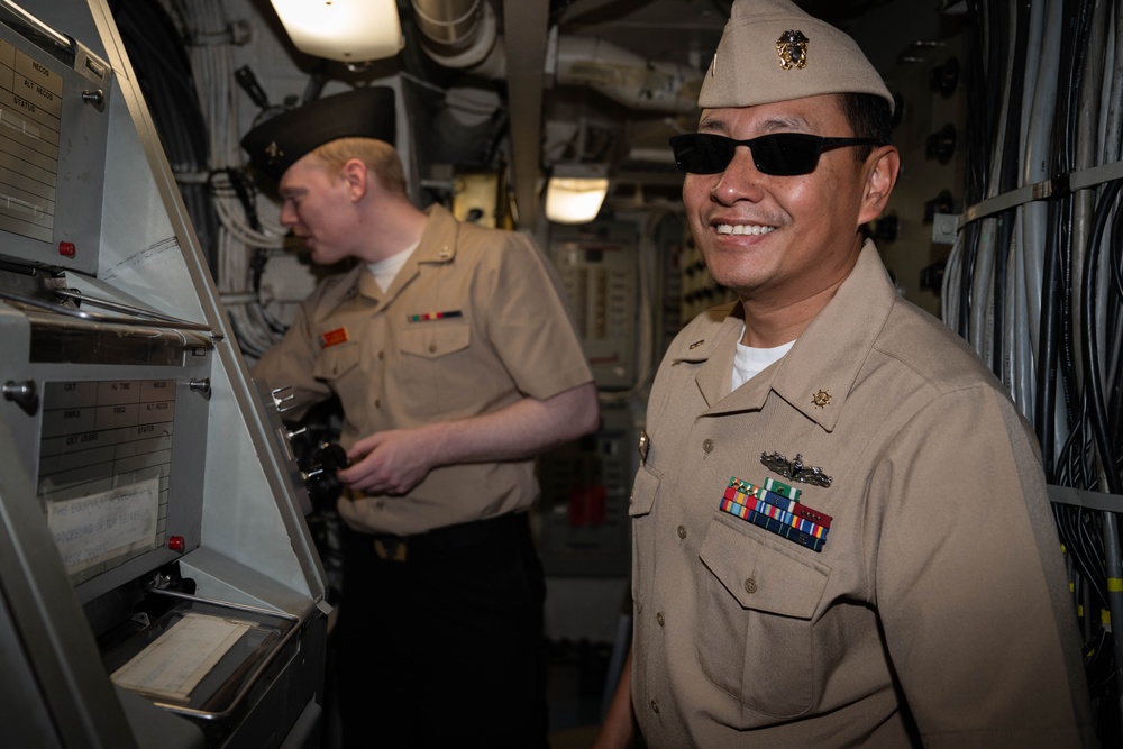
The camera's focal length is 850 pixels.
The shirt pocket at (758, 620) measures 105 mm across.
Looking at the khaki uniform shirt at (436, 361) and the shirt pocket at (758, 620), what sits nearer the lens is the shirt pocket.
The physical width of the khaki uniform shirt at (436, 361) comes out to 478 mm.
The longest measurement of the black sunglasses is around 184 mm.
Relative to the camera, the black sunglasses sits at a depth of 745 mm.
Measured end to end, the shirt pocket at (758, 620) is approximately 169 mm.
